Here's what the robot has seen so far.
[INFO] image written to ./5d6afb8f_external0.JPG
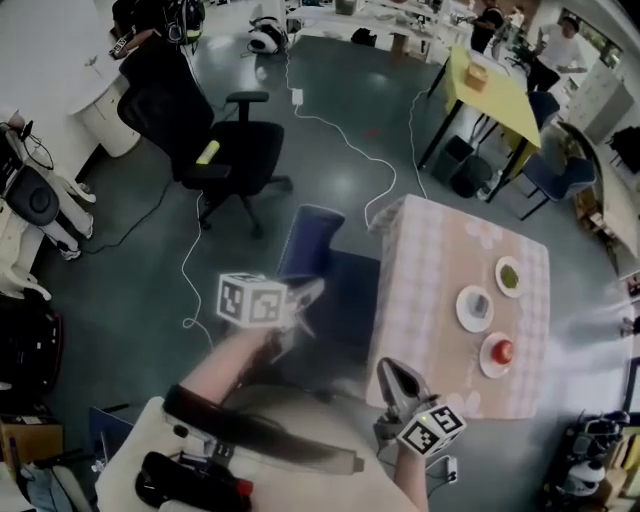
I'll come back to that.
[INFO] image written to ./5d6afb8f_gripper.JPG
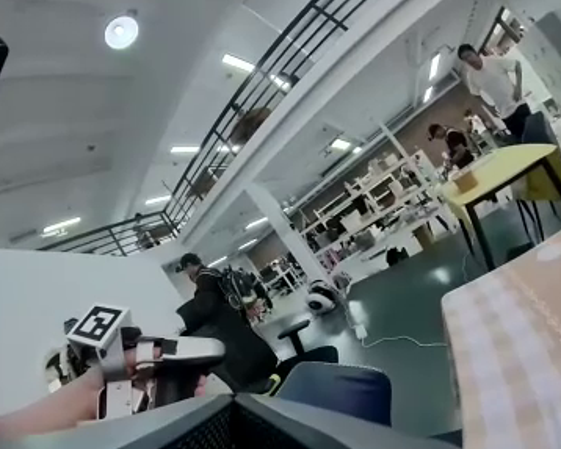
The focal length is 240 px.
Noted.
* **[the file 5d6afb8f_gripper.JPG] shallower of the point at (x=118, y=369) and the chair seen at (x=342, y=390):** The point at (x=118, y=369).
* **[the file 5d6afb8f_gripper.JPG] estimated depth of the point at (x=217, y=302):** 146 centimetres.
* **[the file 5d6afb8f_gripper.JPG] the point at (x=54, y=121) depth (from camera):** 342 centimetres.
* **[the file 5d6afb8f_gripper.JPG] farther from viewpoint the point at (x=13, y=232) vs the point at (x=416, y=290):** The point at (x=13, y=232).
